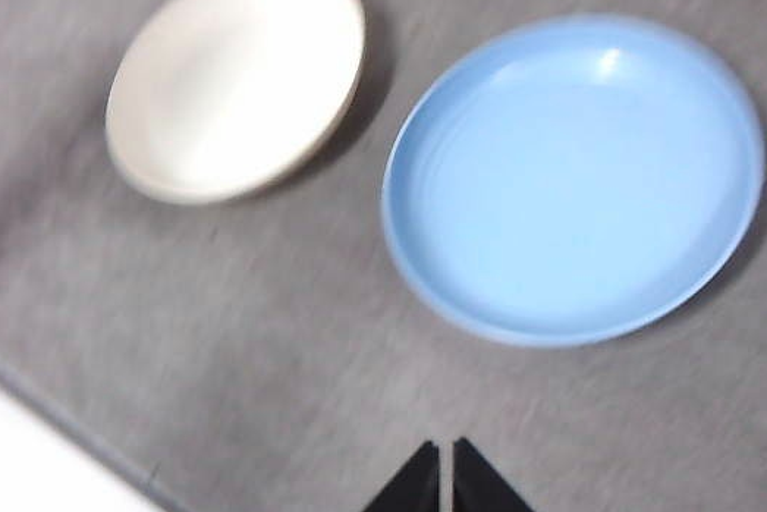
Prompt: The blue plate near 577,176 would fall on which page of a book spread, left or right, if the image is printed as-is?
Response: right

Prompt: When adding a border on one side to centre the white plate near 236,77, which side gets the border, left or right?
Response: left

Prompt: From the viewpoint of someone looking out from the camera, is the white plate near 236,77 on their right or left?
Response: left

